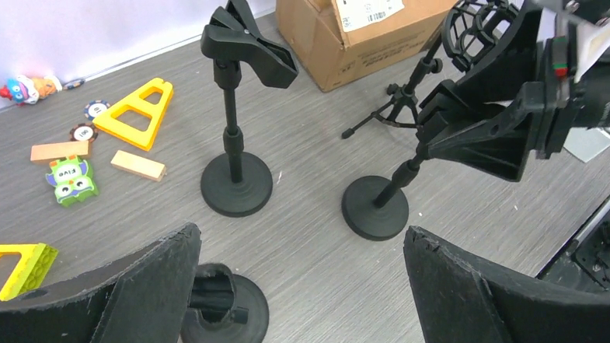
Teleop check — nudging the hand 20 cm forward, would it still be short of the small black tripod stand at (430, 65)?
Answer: Yes.
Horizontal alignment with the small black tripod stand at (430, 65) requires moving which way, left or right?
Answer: Confirmed: right.
